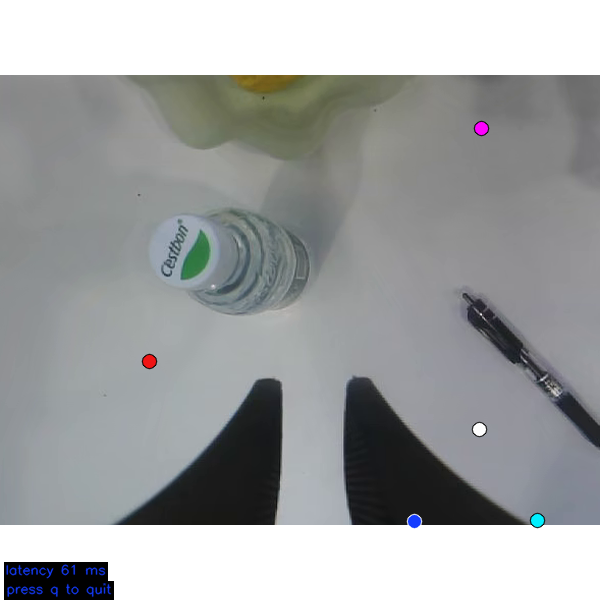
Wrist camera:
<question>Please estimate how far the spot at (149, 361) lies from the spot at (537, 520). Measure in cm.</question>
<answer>30.5 cm.</answer>
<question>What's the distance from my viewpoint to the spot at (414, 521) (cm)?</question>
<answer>6.6 cm.</answer>
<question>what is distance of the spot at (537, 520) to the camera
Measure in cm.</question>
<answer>35.2 cm.</answer>
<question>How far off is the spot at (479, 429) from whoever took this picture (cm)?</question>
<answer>35.7 cm.</answer>
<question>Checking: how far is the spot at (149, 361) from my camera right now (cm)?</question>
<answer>40.2 cm.</answer>
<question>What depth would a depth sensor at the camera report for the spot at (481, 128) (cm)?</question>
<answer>35.1 cm.</answer>
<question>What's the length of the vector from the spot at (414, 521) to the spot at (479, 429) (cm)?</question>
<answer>31.8 cm.</answer>
